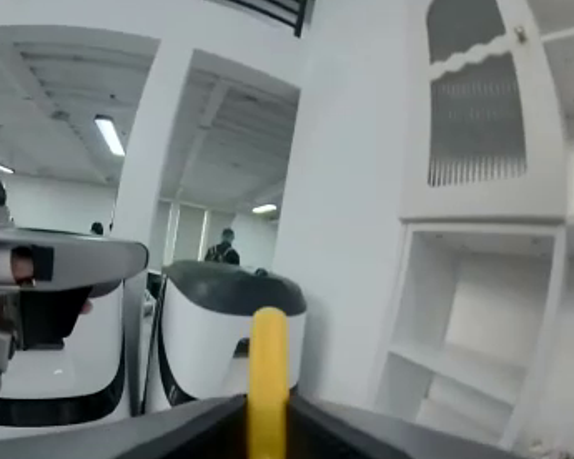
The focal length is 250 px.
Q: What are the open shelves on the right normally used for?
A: They are used for storing or displaying things.
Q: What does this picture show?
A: It shows an upward-tilted view of a white room, with a yellow rod-like object upright in front of the camera, tall mirror-like panels on the left and a white cabinet on the right.
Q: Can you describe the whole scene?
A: The camera looks up at a white indoor space, with a yellow rounded rod standing at the bottom among dark gripper parts. On the left are white-and-black machine-like shapes and tall panels that show a ceiling with lights and a person in dark clothing. On the right is a white cabinet with a patterned door above open shelves.
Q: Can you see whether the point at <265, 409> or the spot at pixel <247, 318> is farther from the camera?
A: the spot at pixel <247, 318>
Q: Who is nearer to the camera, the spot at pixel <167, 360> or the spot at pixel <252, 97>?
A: the spot at pixel <167, 360>
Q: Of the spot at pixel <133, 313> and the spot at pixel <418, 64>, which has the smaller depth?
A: the spot at pixel <418, 64>
